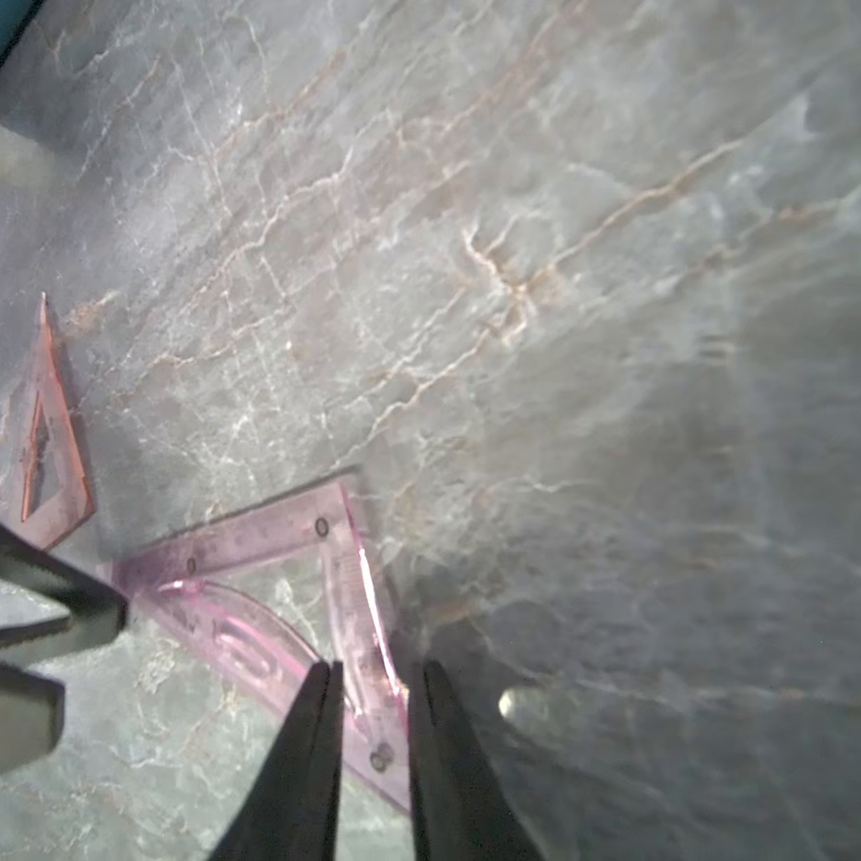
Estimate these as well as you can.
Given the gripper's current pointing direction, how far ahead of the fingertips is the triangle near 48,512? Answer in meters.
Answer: 0.093
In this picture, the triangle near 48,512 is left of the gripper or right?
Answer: left
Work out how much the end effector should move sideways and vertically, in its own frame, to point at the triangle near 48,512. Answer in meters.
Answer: left 0.129 / down 0.029
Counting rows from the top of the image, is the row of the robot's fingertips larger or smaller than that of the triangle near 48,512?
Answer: larger
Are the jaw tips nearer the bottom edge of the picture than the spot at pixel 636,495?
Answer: yes
